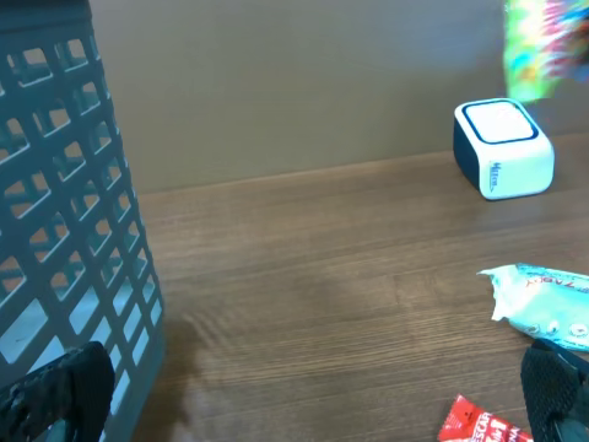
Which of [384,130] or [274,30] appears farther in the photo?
[384,130]

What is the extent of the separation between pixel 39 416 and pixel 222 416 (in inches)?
9.17

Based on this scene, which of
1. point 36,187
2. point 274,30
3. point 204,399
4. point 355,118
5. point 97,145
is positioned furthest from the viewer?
point 355,118

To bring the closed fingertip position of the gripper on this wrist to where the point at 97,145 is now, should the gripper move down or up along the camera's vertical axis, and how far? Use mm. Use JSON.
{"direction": "up", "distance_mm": 79}

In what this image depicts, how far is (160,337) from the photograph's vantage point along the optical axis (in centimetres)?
32.0

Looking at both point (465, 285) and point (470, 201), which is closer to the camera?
point (465, 285)

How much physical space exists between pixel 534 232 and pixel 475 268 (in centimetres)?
9.0

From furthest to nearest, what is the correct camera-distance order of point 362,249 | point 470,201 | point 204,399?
point 470,201 > point 362,249 > point 204,399

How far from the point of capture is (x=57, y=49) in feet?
0.70

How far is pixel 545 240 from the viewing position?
385mm

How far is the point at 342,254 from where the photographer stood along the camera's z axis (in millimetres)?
422

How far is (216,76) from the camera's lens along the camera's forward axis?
549mm

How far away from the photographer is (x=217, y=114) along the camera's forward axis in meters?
0.58

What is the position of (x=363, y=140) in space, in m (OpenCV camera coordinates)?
(0.105, -0.121, 0.598)

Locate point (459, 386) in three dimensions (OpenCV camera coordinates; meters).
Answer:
(0.115, 0.115, 0.268)

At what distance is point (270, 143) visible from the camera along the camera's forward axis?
23.59 inches

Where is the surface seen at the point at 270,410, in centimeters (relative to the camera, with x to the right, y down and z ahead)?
(-1.6, 13.2, 27.7)

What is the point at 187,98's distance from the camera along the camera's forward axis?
56.5cm

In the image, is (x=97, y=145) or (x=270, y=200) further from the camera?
(x=270, y=200)

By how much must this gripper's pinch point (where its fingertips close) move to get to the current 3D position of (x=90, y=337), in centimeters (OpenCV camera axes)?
(-11.3, 2.8, 12.2)

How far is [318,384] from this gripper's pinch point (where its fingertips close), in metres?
0.21

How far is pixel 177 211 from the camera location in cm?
57.0

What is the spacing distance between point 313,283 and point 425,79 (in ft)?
1.15

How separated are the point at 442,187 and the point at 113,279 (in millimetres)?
408

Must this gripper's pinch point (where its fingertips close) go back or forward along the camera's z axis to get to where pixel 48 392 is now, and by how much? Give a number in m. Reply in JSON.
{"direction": "back", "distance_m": 0.022}

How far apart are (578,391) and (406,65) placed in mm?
542

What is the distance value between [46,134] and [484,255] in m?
0.36
